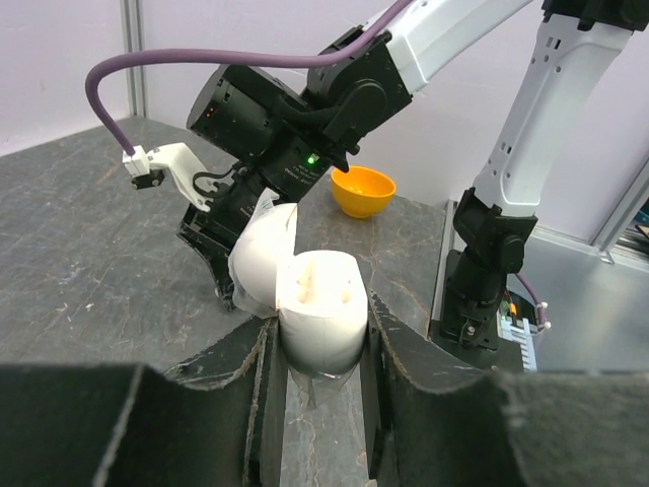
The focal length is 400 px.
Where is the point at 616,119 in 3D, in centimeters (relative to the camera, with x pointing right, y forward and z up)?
(47.6, 65.5, 21.0)

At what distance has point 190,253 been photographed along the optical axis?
0.518 m

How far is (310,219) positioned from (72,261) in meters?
0.333

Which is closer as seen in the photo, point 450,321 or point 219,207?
point 219,207

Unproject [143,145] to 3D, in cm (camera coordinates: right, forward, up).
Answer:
(-35.9, 75.8, 19.1)

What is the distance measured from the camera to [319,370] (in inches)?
4.13

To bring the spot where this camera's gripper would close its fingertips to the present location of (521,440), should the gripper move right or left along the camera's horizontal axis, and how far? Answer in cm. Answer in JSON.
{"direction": "right", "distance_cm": 1.7}

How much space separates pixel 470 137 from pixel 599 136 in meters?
0.212

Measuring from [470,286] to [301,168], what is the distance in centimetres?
29.0

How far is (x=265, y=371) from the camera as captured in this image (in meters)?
0.080

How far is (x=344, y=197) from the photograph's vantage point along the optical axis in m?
0.647

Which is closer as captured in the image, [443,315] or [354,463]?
[354,463]

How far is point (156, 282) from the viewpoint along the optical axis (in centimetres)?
46.2

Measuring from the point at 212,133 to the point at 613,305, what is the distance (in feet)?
2.054

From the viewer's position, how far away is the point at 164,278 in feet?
1.544

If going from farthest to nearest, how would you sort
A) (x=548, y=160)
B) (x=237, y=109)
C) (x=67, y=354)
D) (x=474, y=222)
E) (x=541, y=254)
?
(x=541, y=254), (x=474, y=222), (x=548, y=160), (x=67, y=354), (x=237, y=109)

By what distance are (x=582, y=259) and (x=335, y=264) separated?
2.450 ft

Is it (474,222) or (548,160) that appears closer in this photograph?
(548,160)

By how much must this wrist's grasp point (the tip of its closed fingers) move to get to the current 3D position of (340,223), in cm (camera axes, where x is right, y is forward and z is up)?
(1.8, 50.5, 5.4)

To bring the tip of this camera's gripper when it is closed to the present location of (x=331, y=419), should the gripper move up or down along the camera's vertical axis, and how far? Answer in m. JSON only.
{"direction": "down", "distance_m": 0.140}

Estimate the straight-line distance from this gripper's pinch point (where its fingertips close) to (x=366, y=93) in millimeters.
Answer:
200

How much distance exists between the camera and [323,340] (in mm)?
100

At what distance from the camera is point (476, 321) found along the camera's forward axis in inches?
19.30

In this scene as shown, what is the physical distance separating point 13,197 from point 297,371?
619 millimetres

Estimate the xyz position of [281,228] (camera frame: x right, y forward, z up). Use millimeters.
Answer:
(-14, 112, 5)

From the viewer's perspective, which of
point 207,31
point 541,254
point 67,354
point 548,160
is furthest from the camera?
point 207,31

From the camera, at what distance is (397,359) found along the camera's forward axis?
0.266 feet
